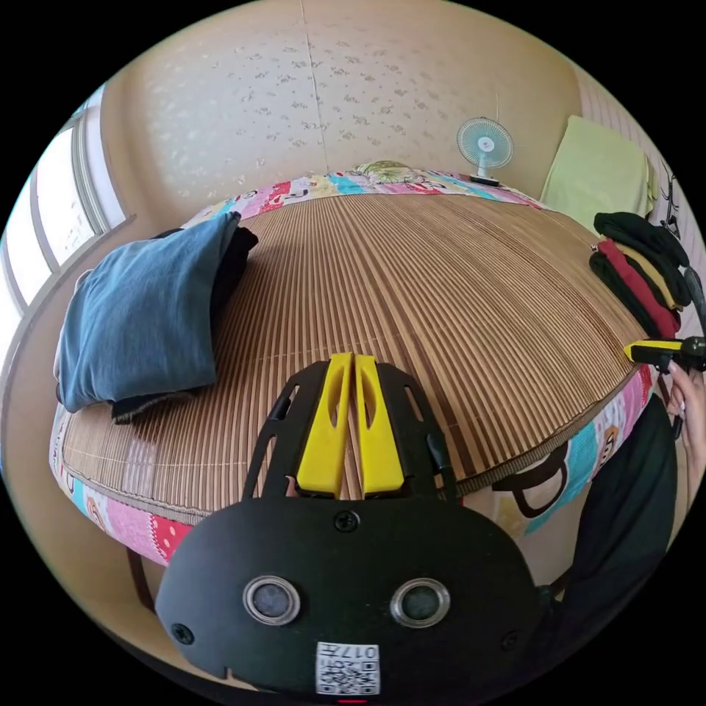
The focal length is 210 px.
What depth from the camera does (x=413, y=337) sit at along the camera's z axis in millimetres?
206

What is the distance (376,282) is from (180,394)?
27.1 centimetres

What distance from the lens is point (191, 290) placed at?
0.171 metres

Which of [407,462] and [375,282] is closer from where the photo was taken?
[407,462]

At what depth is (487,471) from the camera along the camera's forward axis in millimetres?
123

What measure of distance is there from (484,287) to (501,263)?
11.6 cm

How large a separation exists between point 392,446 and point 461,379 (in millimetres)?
128

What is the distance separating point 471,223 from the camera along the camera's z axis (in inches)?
16.72

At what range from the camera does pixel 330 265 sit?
0.299 metres

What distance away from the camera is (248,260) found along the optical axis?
353 millimetres

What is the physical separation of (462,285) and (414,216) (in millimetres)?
320

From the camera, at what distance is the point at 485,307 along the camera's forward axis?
0.755ft

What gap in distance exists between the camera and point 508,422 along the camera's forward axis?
0.143m

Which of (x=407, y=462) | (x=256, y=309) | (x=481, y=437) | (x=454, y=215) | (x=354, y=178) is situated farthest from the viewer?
(x=354, y=178)

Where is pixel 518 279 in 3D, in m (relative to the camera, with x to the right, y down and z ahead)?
(0.274, -0.137, 0.269)

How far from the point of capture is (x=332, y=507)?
0.161 ft

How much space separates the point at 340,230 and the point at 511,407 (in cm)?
43.2

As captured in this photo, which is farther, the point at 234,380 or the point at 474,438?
the point at 234,380

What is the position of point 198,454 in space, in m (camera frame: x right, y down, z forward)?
(-0.140, 0.084, 0.144)

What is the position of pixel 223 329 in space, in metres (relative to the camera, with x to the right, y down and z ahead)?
(-0.171, -0.041, 0.238)

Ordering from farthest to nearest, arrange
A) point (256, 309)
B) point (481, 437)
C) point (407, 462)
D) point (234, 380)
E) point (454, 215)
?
point (454, 215)
point (256, 309)
point (234, 380)
point (481, 437)
point (407, 462)

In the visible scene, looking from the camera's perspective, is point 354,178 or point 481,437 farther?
point 354,178

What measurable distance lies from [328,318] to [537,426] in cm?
23.8
